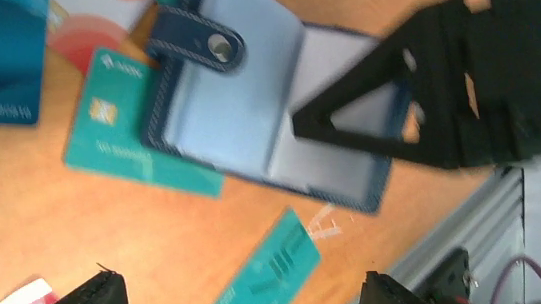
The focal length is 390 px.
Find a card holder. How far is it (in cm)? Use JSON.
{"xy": [240, 59], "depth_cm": 17.9}
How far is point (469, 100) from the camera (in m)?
0.140
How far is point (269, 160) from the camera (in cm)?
22.1
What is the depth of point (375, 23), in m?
0.298
